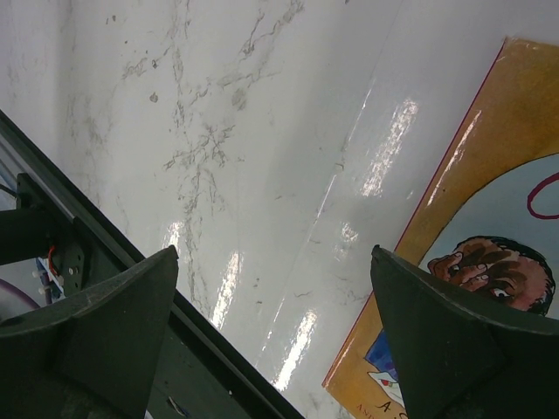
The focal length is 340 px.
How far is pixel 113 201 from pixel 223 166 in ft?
0.529

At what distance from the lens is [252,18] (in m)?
0.201

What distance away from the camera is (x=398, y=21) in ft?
0.501

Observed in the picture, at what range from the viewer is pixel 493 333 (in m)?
0.066

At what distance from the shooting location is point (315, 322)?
20.7 centimetres

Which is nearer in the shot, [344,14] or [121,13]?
[344,14]

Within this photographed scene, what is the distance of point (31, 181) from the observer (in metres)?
0.449

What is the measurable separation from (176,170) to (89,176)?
0.153 meters

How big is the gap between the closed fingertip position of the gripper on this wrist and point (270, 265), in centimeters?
7.5

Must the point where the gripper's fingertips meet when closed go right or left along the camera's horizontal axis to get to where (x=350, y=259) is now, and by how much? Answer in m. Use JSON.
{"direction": "right", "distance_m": 0.042}

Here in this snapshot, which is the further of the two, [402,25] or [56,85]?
[56,85]

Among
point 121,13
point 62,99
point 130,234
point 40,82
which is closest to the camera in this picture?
point 121,13

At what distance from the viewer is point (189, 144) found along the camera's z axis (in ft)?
0.827

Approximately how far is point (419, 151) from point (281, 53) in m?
0.096

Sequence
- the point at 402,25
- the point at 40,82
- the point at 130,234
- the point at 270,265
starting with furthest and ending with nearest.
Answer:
the point at 40,82 → the point at 130,234 → the point at 270,265 → the point at 402,25

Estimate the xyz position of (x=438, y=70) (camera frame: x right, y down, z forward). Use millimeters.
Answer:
(70, -60, 146)

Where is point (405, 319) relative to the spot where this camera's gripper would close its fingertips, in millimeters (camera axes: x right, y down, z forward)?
(44, 15, -38)

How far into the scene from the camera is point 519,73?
0.416 ft

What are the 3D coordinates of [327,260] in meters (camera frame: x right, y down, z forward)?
(0.028, 0.029, 0.195)

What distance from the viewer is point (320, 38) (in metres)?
0.177

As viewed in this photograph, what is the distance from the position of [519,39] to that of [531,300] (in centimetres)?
10.1

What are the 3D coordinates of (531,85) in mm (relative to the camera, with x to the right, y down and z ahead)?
(94, -46, 125)

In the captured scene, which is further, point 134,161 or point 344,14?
point 134,161

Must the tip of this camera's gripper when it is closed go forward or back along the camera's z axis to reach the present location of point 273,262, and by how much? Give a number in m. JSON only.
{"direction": "forward", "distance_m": 0.071}

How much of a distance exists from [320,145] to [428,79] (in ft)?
0.201

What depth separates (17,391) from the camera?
2.37 inches

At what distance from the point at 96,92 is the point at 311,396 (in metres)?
0.321
